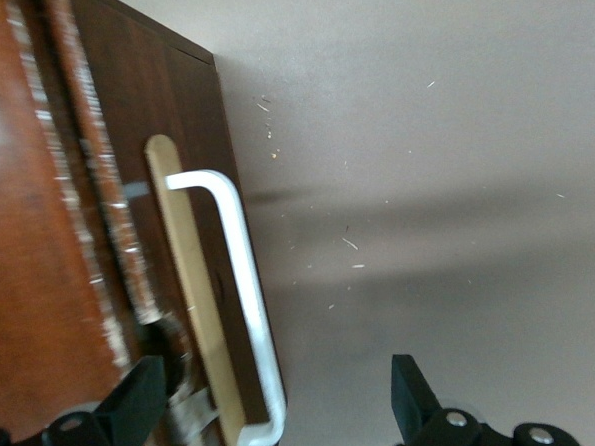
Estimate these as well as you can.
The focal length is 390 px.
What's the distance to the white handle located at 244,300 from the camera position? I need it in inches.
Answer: 8.1 in.
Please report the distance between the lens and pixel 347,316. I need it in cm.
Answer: Looks like 36.6 cm.
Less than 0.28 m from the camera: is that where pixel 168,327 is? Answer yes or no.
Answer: yes
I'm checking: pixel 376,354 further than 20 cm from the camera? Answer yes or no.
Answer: yes
